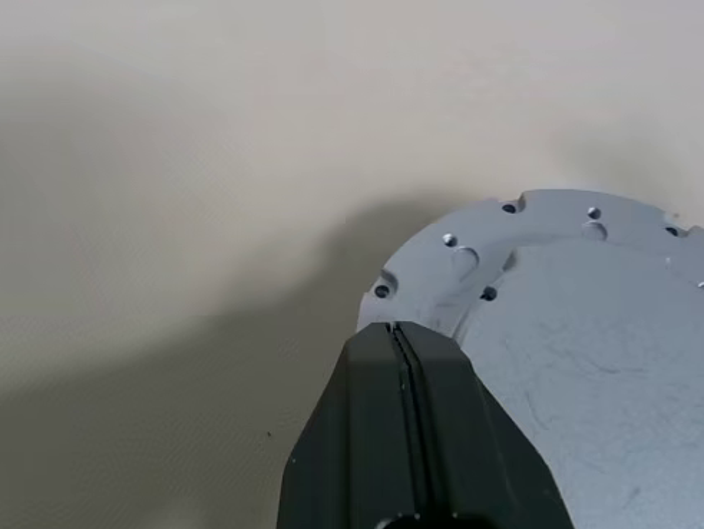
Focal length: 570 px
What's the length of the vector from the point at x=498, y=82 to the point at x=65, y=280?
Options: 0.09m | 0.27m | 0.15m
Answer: 0.15m
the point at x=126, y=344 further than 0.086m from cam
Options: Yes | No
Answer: Yes
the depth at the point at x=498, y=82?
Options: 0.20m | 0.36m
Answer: 0.20m
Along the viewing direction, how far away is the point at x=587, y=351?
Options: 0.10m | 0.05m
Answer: 0.10m
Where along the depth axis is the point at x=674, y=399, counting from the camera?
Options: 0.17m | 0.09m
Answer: 0.09m
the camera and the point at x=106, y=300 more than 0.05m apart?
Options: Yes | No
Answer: Yes
